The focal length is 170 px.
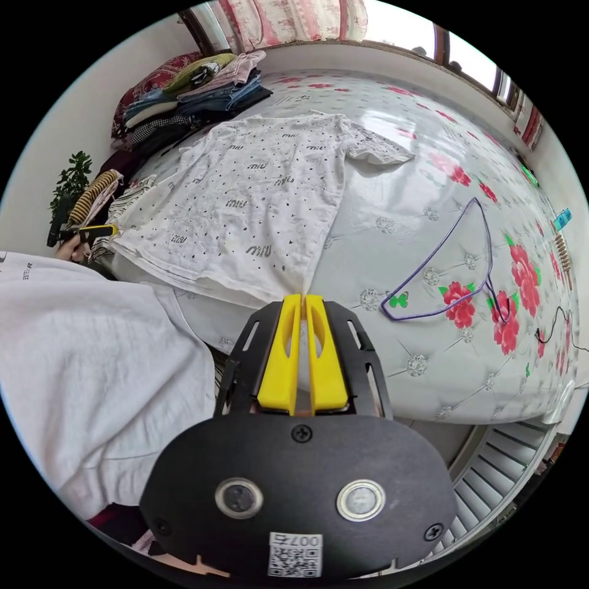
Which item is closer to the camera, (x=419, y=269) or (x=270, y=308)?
(x=270, y=308)

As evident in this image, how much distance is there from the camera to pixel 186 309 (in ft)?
0.897

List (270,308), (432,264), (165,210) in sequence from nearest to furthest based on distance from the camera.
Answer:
(270,308) < (432,264) < (165,210)

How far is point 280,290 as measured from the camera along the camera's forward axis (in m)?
0.250

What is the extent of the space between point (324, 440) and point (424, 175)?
19.86 inches

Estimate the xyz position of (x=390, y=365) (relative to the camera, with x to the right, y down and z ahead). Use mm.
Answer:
(135, 93, 210)

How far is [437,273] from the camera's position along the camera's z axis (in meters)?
0.229

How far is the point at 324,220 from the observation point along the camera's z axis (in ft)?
0.860

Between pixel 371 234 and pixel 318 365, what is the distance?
0.260m

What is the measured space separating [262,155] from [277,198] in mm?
194

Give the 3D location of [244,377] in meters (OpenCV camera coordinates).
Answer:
(-0.021, 0.033, 0.066)

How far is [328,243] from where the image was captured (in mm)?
263

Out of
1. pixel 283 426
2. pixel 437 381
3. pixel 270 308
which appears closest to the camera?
pixel 283 426

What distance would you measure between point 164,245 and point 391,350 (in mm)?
495

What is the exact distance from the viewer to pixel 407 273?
0.236 meters

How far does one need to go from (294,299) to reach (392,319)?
0.592ft

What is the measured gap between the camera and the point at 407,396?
19.7 cm

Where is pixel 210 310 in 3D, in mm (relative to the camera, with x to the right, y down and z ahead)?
(-141, 19, 265)

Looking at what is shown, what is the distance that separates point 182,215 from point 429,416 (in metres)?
0.644

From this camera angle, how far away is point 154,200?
1.294 feet

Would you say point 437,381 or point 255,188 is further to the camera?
point 255,188

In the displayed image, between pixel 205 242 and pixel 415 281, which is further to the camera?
pixel 205 242

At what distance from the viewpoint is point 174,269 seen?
0.967 ft
